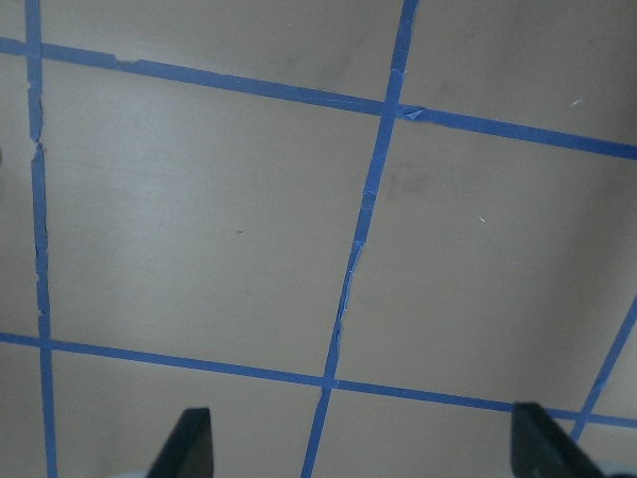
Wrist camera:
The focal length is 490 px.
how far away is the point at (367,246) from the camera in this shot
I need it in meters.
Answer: roughly 0.380 m
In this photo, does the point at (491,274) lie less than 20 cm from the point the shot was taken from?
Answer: no
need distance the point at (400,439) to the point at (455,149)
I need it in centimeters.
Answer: roughly 26.9 cm
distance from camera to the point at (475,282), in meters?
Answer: roughly 0.391 m
